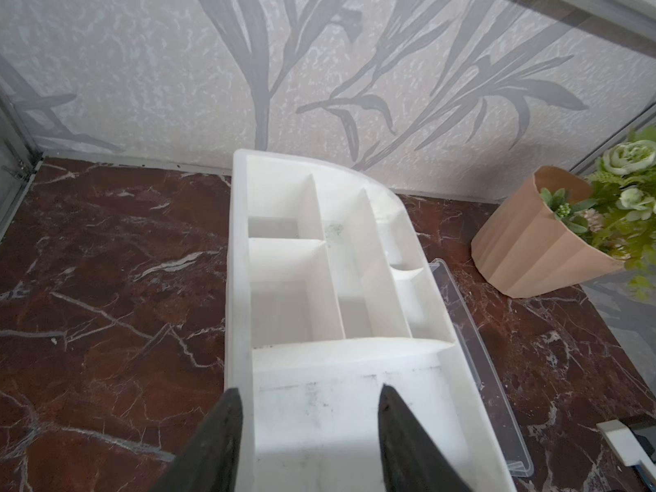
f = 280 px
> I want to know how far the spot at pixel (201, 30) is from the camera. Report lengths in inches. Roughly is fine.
15 in
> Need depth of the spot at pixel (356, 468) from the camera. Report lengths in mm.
172 mm
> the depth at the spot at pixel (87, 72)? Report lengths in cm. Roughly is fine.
38 cm
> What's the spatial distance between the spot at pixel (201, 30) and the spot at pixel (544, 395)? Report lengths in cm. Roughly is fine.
77 cm
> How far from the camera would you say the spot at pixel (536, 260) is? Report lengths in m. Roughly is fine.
0.50 m
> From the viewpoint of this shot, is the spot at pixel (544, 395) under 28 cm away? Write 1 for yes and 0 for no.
0
